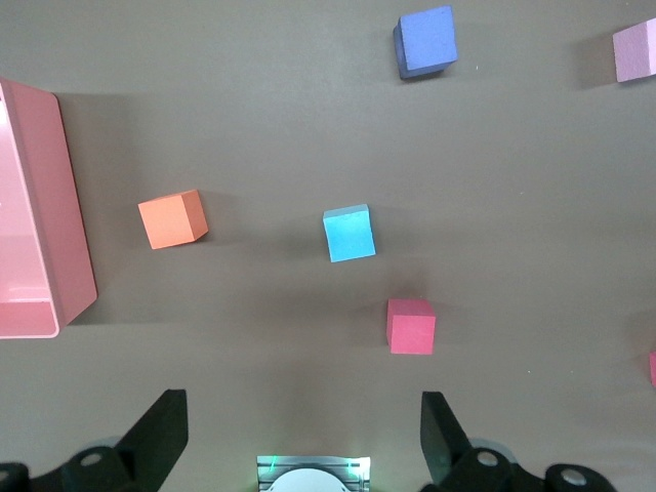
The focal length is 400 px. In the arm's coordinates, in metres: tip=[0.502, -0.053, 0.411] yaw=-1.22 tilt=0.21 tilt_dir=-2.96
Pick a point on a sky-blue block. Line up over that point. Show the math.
Sky-blue block: at (346, 226)
Where the gripper would land: (332, 217)
Error right in the image ≈ 0.017 m
Error up in the image ≈ -0.011 m
Image right, in the arm's axes = (cos(yaw), sin(yaw)) = (cos(-1.22), sin(-1.22)) = (0.344, -0.939)
Image up, in the arm's axes = (-sin(yaw), cos(yaw)) = (0.939, 0.344)
Move = error right · image right + error up · image up = 0.017 · (0.344, -0.939) + (-0.011) · (0.939, 0.344) = (-0.004, -0.020) m
New position = tip + move = (0.502, -0.053) + (-0.004, -0.020) = (0.498, -0.073) m
Distance to move = √((-0.004)² + (-0.020)²) = 0.02040 m
Already lined up (within 0.02 m)? 0.02040 ≥ 0.02, so no
